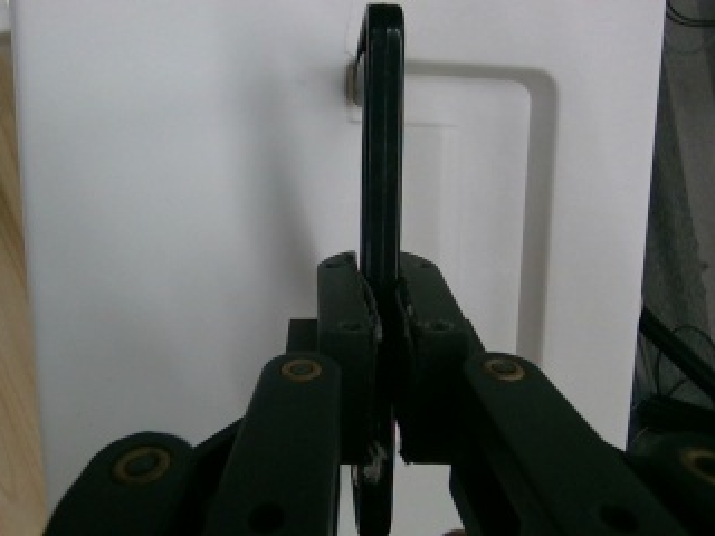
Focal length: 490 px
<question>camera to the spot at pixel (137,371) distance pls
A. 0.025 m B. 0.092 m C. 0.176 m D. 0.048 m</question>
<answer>C.</answer>
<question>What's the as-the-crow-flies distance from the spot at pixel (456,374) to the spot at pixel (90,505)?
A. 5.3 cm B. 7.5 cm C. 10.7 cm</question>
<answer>A.</answer>
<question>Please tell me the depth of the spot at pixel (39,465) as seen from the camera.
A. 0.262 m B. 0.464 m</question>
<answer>A.</answer>
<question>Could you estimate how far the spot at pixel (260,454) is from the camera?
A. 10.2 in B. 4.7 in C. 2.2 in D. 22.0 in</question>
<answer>C.</answer>
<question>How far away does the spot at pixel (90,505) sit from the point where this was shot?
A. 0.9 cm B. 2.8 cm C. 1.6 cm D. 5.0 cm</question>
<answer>D.</answer>
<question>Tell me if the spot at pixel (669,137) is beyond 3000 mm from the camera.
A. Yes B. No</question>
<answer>B.</answer>
